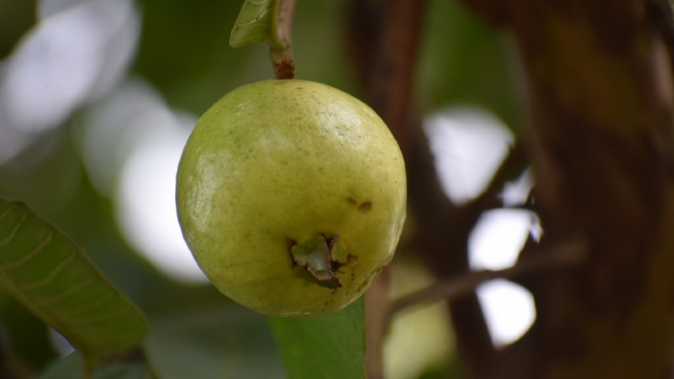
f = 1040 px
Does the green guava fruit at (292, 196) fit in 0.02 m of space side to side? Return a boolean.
False
